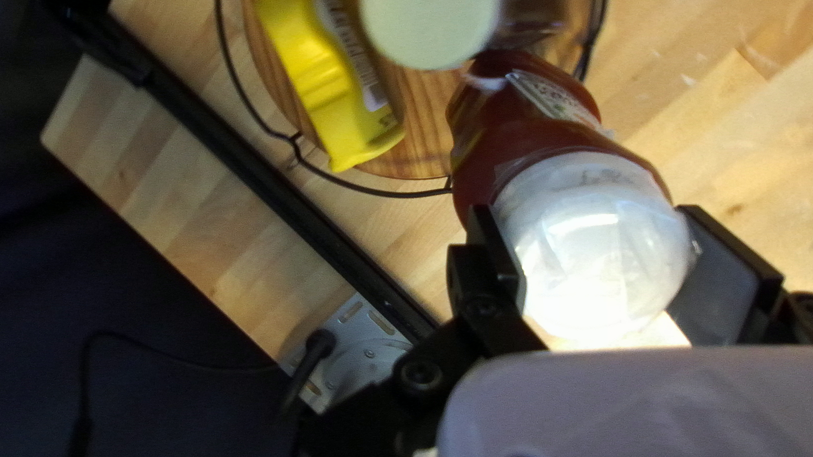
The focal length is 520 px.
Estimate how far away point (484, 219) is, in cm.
14.0
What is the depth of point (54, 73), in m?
0.64
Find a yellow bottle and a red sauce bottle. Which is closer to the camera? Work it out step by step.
Yellow bottle: pixel (324, 55), depth ≈ 28.3 cm
Red sauce bottle: pixel (534, 123), depth ≈ 16.5 cm
Comparison: 16.5 < 28.3
Answer: red sauce bottle
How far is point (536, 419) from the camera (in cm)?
7.1
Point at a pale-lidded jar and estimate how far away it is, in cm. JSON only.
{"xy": [430, 0], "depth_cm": 13.8}
